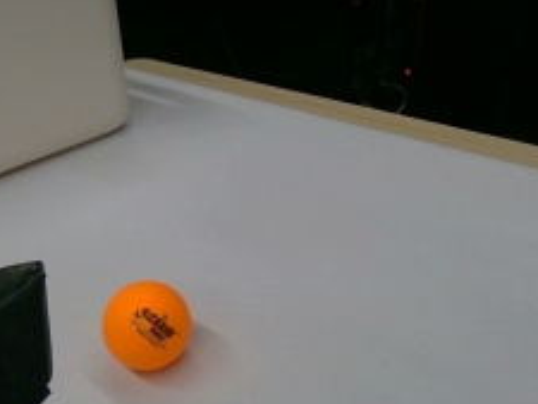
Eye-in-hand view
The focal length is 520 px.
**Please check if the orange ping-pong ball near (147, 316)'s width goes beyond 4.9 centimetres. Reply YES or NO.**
NO

